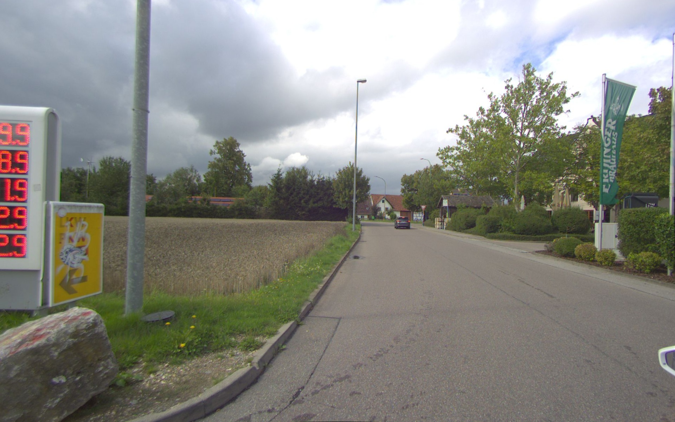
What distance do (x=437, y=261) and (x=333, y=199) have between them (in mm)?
47662

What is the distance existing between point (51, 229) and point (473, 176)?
148ft

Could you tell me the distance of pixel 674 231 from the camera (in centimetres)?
840

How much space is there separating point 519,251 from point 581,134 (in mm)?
26290

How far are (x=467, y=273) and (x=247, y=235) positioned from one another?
827cm

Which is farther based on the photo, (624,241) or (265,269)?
(624,241)

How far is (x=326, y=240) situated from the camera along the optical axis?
1532 cm

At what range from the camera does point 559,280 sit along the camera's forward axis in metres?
8.48

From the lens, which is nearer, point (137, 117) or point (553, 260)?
point (137, 117)

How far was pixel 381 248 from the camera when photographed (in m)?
15.9

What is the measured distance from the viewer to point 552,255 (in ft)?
43.9

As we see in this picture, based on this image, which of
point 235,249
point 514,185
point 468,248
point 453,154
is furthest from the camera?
point 453,154

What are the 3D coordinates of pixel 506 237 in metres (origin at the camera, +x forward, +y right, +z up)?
(23.86, 11.47, -1.61)

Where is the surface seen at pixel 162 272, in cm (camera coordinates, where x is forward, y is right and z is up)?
(682, -350, -111)

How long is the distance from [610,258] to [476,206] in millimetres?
20166

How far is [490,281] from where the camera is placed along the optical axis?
813cm

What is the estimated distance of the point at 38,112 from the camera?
170 inches

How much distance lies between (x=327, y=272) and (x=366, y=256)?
437cm

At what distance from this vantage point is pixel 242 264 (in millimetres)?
7760

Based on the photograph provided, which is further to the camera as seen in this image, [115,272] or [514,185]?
[514,185]

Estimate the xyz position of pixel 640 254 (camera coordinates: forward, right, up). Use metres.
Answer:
(10.00, 8.67, -1.13)

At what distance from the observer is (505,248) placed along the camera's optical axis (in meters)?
16.7

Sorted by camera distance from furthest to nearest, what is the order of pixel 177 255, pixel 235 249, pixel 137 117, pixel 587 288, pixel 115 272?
pixel 235 249
pixel 177 255
pixel 587 288
pixel 115 272
pixel 137 117
